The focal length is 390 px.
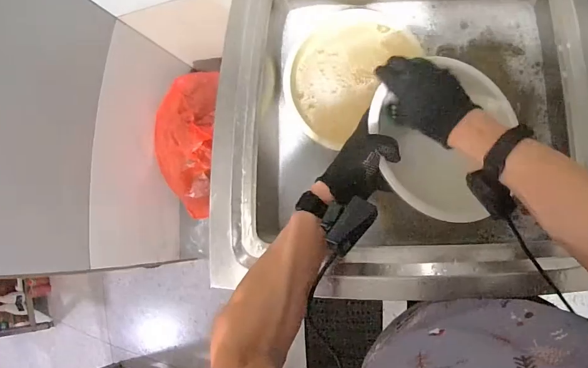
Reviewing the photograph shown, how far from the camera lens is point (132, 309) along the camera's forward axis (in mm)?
1898

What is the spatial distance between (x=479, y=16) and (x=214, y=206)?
53.5cm

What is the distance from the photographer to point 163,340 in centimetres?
189.2

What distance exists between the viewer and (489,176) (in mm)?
398

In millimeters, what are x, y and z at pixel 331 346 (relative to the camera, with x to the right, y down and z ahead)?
(120, 645, 1442)

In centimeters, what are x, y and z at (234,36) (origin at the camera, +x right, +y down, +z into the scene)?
(-10.9, -23.8, 60.7)

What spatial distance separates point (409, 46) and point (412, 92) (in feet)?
0.589

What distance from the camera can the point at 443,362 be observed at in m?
0.276

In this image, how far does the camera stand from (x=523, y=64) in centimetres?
53.7

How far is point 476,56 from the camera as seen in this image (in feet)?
1.864

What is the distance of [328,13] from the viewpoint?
2.186ft

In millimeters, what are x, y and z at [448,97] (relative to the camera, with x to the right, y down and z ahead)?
(200, -113, 467)

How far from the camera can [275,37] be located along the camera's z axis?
0.648m

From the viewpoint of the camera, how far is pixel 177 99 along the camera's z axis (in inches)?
40.24
